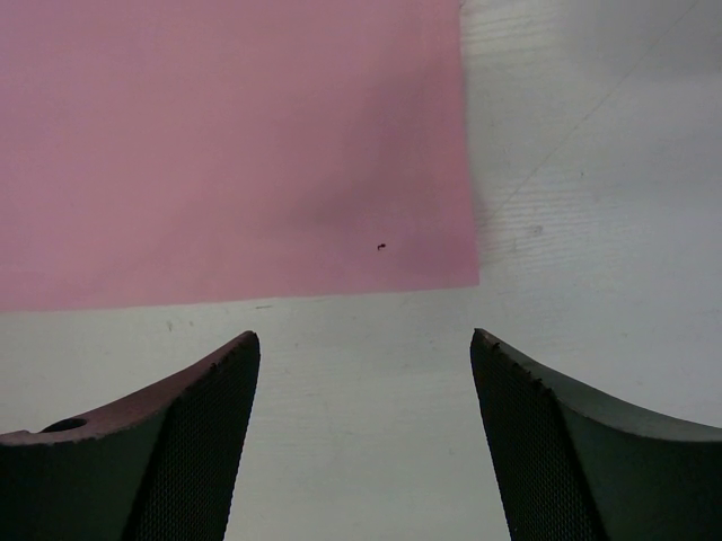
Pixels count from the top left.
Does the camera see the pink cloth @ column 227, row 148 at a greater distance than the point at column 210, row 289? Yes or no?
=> No
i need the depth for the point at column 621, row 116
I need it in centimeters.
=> About 18.9 cm
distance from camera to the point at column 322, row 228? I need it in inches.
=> About 8.9 in
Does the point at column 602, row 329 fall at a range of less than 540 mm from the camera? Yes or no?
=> Yes
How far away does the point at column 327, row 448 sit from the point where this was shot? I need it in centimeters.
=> About 28.7 cm
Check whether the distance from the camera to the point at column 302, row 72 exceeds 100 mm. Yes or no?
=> Yes
